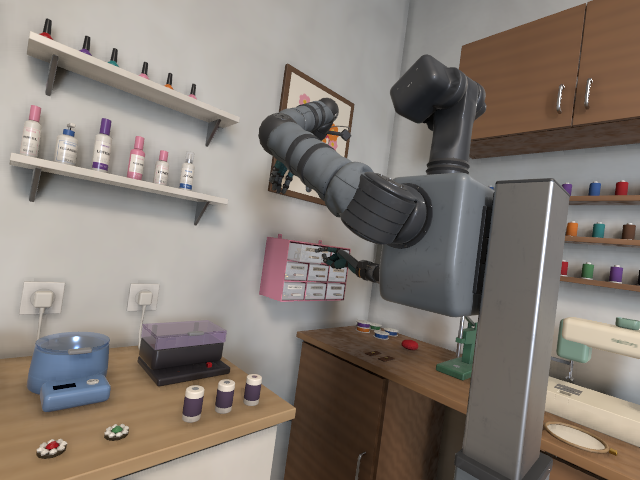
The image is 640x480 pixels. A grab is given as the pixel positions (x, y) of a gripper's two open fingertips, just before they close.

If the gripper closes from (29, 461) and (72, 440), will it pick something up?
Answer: Yes

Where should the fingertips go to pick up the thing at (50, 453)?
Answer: [[27, 455], [74, 446]]

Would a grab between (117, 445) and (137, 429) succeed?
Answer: No

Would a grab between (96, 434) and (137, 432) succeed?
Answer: Yes

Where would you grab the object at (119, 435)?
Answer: [[109, 447], [123, 421]]

